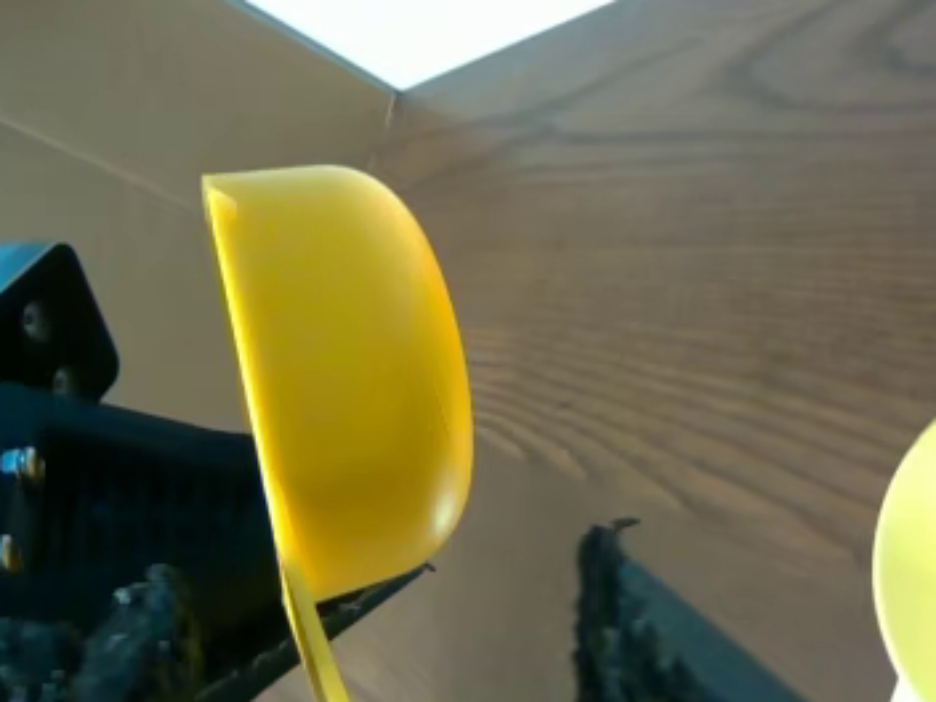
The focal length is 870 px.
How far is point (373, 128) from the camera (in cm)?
98.0
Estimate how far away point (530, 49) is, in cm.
74.4
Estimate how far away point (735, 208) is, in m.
0.46
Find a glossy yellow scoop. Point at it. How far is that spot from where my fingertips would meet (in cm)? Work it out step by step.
Where the fingertips would meet: at (354, 644), depth ~ 9.5 cm
Glossy yellow scoop: at (331, 275), depth ~ 12.3 cm
Ahead = object depth - fingertip depth = 12.3 - 9.5 = 2.8 cm
Right of the fingertips ~ -0.3 cm
Down from the fingertips ~ -4.2 cm
Straight-line distance = sqrt(ahead**2 + right**2 + down**2) = sqrt(2.8**2 + (-0.3)**2 + (-4.2)**2) = 5.1 cm
